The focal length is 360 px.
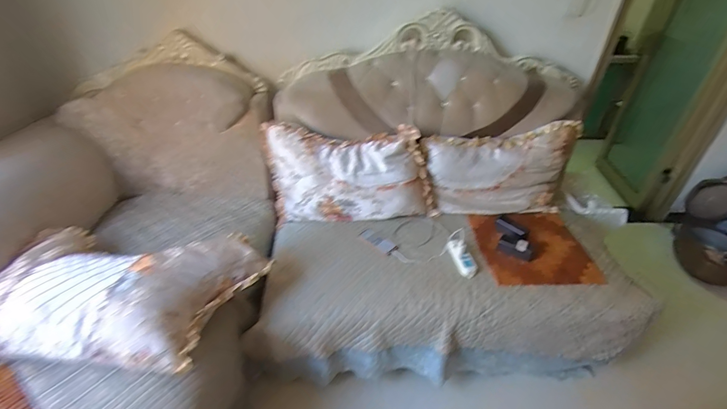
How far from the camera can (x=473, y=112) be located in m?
1.509

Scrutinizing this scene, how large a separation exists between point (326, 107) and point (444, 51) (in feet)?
1.891

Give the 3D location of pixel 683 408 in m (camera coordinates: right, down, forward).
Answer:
(1.074, 0.685, 1.195)

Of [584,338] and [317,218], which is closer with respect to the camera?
[584,338]

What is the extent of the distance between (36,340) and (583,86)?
7.356 ft

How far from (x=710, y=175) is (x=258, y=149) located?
246.2 cm

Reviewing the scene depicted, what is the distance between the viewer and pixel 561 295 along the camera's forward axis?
124.0 cm

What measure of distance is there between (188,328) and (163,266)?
0.209 meters

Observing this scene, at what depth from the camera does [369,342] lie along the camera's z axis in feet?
4.096

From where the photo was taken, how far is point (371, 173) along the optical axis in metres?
1.483

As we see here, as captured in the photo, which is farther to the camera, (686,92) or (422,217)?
(686,92)

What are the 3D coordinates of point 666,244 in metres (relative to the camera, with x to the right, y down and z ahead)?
(1.733, 0.227, 2.030)

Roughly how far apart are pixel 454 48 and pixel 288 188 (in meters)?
0.959

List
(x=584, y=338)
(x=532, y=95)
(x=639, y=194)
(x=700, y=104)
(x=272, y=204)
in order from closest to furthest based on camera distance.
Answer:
1. (x=584, y=338)
2. (x=532, y=95)
3. (x=272, y=204)
4. (x=700, y=104)
5. (x=639, y=194)

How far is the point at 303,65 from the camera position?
1607 millimetres

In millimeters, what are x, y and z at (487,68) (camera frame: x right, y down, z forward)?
(515, -565, 1479)

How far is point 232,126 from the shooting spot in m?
1.614

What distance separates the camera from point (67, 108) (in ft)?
5.253

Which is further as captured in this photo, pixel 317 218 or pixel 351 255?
pixel 317 218

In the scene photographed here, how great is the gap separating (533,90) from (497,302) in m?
0.904

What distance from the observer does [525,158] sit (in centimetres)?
152.0

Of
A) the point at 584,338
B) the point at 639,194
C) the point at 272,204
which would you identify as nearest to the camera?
the point at 584,338

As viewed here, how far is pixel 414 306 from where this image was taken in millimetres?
1214
